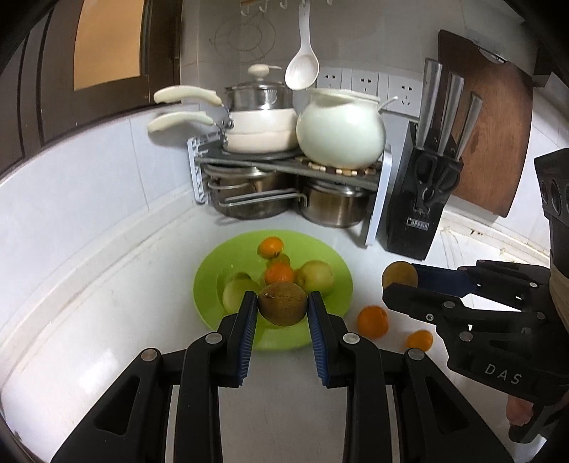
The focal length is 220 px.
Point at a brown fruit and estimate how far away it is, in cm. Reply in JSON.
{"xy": [283, 302], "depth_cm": 11.3}
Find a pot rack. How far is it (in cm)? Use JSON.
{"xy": [206, 150], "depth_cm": 43.6}
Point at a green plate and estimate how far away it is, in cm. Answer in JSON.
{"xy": [234, 256], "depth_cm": 34.3}
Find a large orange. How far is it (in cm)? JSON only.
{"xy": [372, 319], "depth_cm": 22.4}
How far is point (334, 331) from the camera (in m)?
0.09
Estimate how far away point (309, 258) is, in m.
0.34
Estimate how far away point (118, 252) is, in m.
0.33
